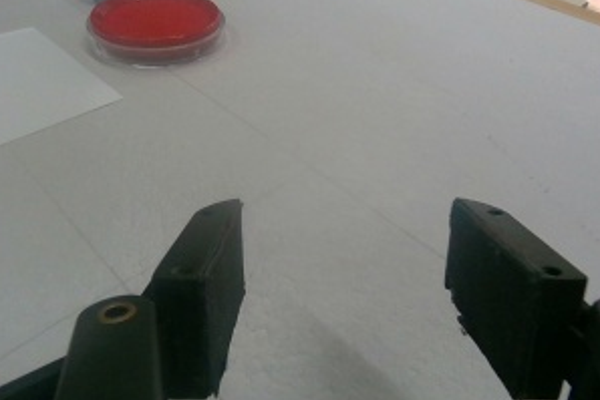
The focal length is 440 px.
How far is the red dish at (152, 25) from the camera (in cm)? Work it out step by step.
Physical size ≈ 7.3 cm
Edges: (89, 27), (220, 27)
Size in the image = 220 - 89 = 131 px
Distance = focal length · physical size / size in the image = 440 · 7.3 / 131 = 24.5 cm
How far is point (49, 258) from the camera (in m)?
0.152
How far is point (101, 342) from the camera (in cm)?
6.0
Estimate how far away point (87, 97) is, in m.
0.221
